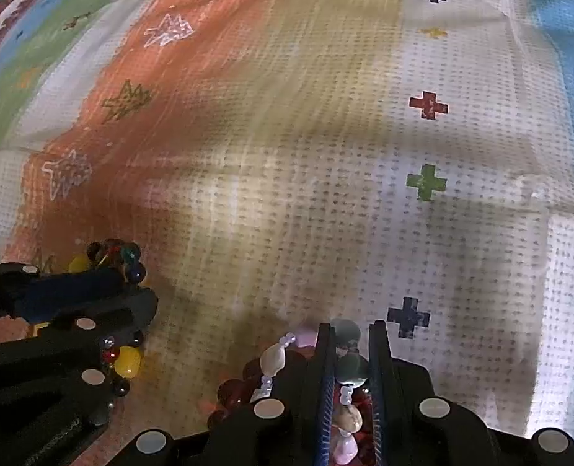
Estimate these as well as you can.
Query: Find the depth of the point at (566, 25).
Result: 0.201 m
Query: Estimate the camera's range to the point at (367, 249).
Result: 0.153 m
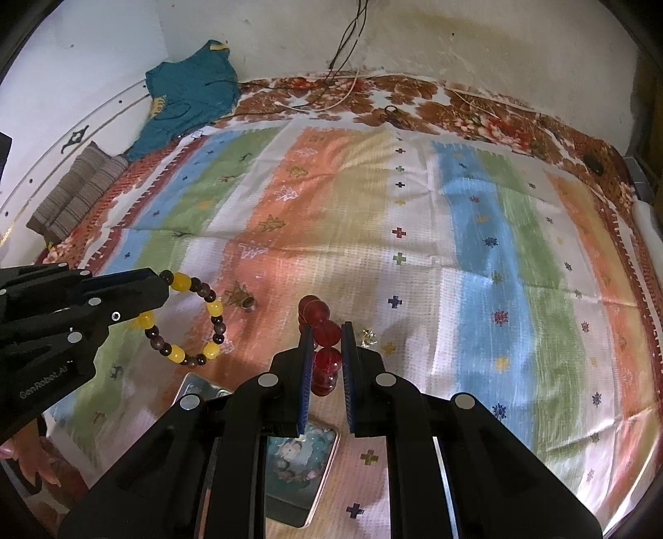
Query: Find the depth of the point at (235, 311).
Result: 0.295 m
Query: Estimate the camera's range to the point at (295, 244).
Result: 0.344 m
